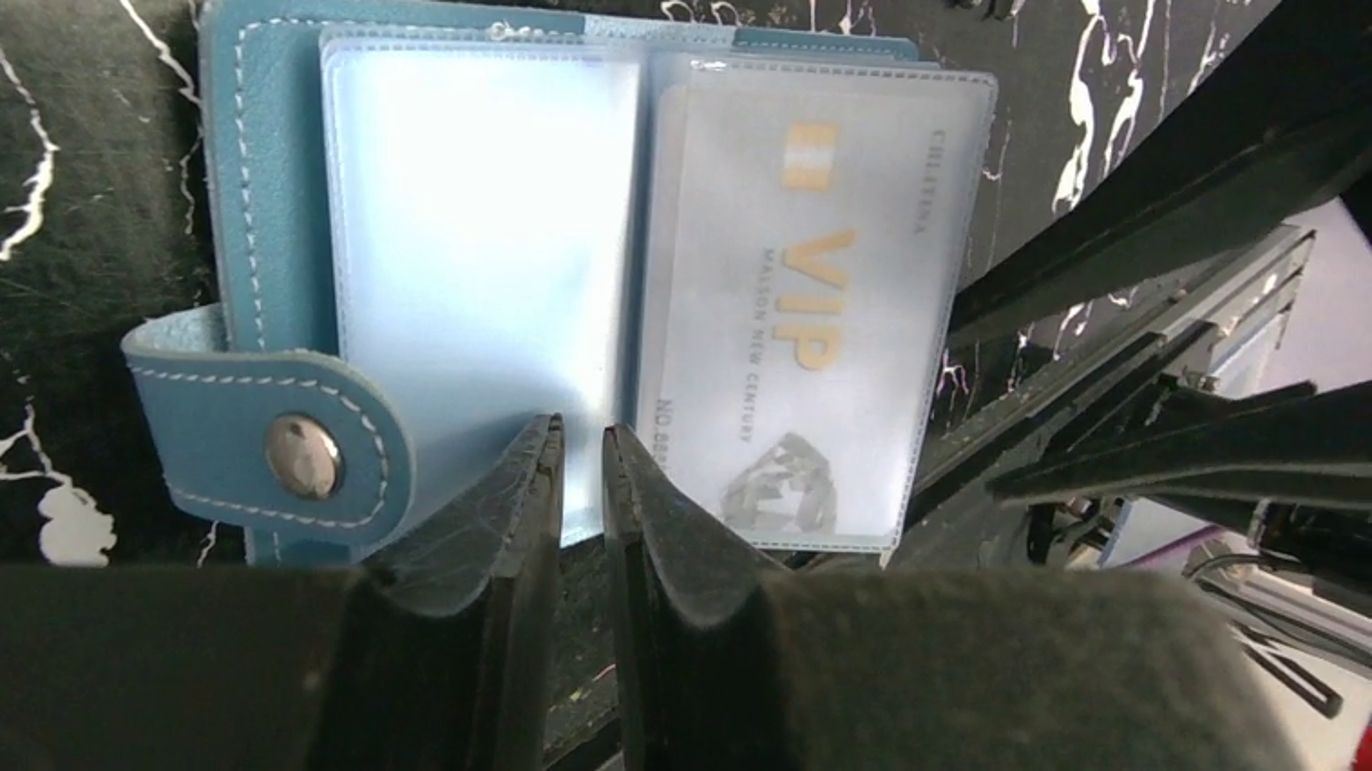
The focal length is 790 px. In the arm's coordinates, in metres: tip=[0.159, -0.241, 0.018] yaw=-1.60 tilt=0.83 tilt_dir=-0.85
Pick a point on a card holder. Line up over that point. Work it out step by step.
Card holder: at (245, 364)
Going straight down, the gripper lands at: (572, 433)
Offset right in the image: about -0.062 m
Offset up in the image: about 0.036 m
Image right, in the arm's axes = (cos(yaw), sin(yaw)) = (cos(-1.60), sin(-1.60)) = (-0.029, -1.000)
Image up, in the arm's axes = (-sin(yaw), cos(yaw)) = (1.000, -0.029)
Move = offset right * image right + offset up * image up = -0.062 * (-0.029, -1.000) + 0.036 * (1.000, -0.029) = (0.038, 0.061) m
New position = tip + move = (0.159, -0.241) + (0.038, 0.061) = (0.197, -0.180) m
Length of the move = sqrt(0.038^2 + 0.061^2) = 0.072 m
Lined up to begin with (within 0.02 m)? 0.072 >= 0.02, so no
